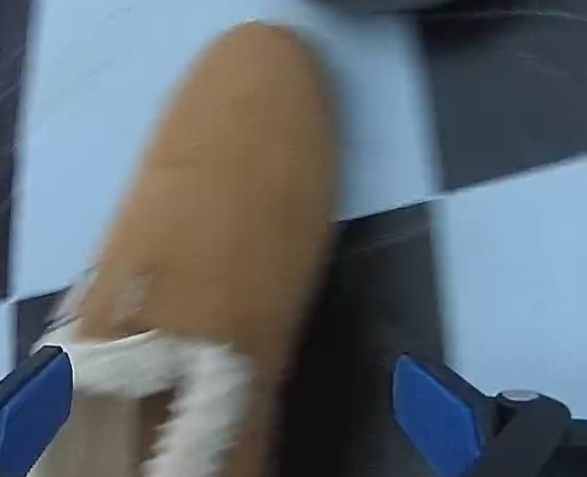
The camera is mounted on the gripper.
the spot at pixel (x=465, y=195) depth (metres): 0.250
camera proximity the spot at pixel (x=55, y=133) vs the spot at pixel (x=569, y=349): spot at pixel (x=569, y=349)
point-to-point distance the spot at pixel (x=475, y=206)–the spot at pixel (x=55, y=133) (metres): 0.290
